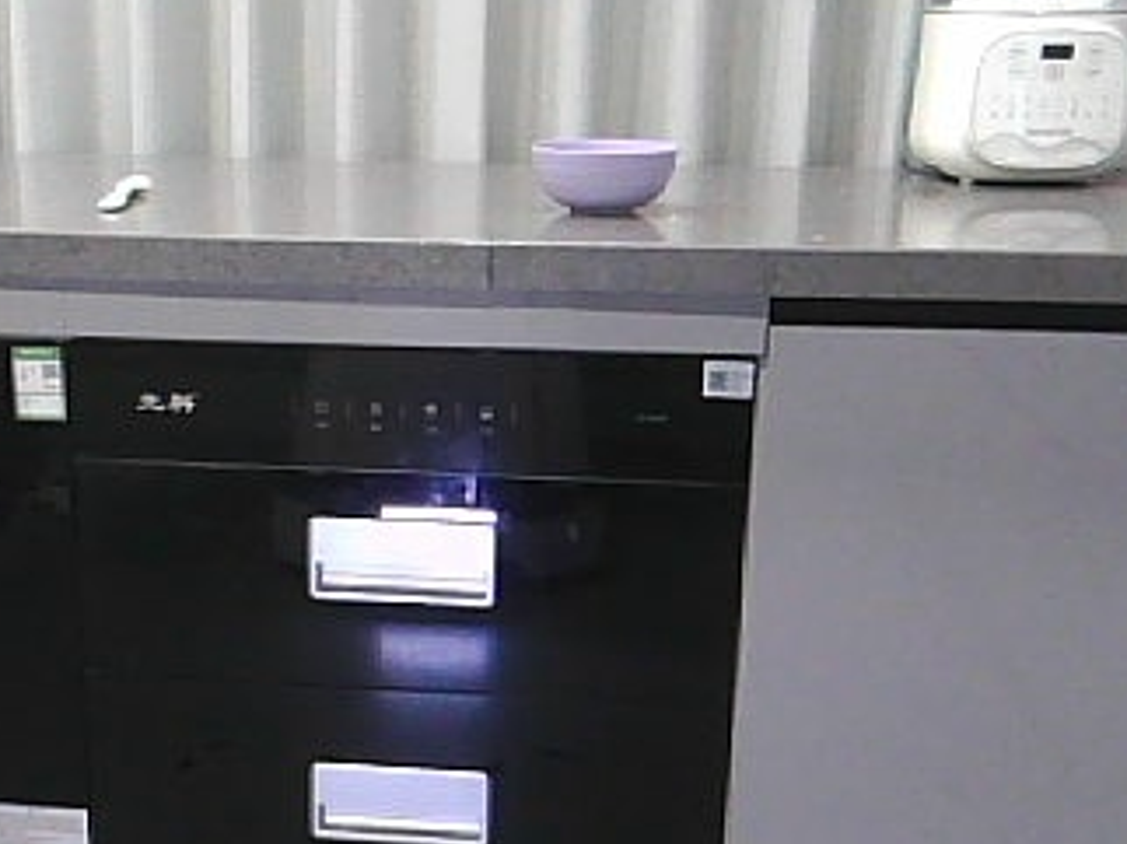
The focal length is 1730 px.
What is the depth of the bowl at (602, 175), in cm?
156.1
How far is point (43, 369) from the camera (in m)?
1.493
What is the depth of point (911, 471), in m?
1.413
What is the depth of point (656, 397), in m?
1.421
